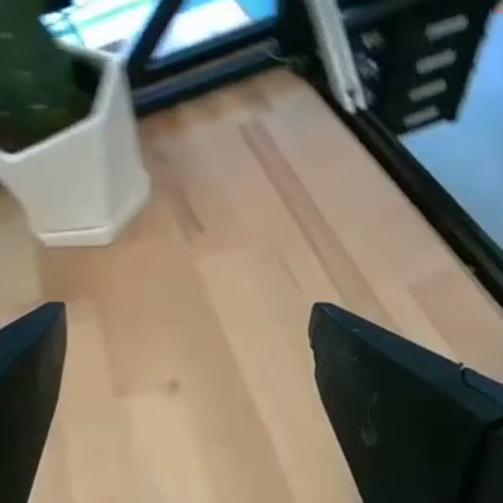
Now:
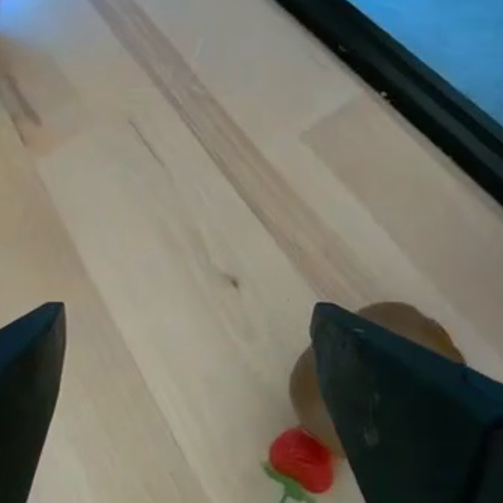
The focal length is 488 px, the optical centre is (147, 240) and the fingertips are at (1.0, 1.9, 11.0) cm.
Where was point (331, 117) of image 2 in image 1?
[430, 278]
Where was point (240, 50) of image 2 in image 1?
[365, 213]
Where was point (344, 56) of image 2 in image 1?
[443, 233]
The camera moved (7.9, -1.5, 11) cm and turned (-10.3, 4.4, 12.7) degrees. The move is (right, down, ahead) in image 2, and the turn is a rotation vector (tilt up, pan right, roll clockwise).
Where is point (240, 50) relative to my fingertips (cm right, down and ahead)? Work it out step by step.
Same point in image 1: (365, 213)
Lens distortion: small
Corrected for the turn = (365, 213) rotated by (10.3, -4.4, -12.7) degrees = (307, 82)
Shift in x = 307 - 240 = 67 px
Pixels from centre = 307 - 147 = 160 px
Depth = (focal length · move right - pixels from centre · move ahead) / shift = (488 · 7.9 - 160 · 11) / 67 = (3855.2 - 1760) / 67 = 2095.2 / 67 = 31.3 cm
Right of the camera ≈ 6.1 cm
Down from the camera ≈ -12.3 cm
Offset = (right, down, depth) - fingertips = (6.1, -12.3, 31.3) - (1.0, 1.9, 11.0) = (5.1, -14.2, 20.3) cm
Between the fingers? no
